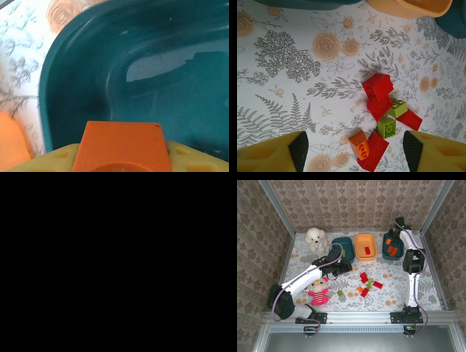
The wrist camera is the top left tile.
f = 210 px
The distance between the lens and the spot at pixel (77, 10) is 18.0 cm.
Between the spot at pixel (194, 130) and the orange brick at (124, 157), the one more in the foreground is the orange brick at (124, 157).
Seen from the camera, of the spot at pixel (76, 114) and the spot at pixel (211, 171) the further one is the spot at pixel (76, 114).
The spot at pixel (60, 76) sits deeper in the scene than the spot at pixel (88, 156), by 5.4 cm.
The spot at pixel (213, 162) appears at a camera distance of 7.2 cm.
The orange brick at (124, 157) and the spot at pixel (60, 76) sit about 7.1 cm from each other.
